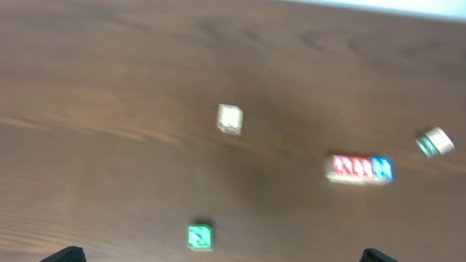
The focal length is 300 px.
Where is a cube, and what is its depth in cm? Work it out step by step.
Location: (200, 238)
Edge pixels: (200, 224), (200, 250)
Size in pixels = 250 - 224 = 26 px
True size ≈ 3.5 cm
Distance from the camera = focal length · true size / size in pixels = 300 · 3.5 / 26 = 40.4 cm
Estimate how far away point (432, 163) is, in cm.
49.0
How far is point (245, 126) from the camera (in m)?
0.49
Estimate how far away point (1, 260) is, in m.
0.41
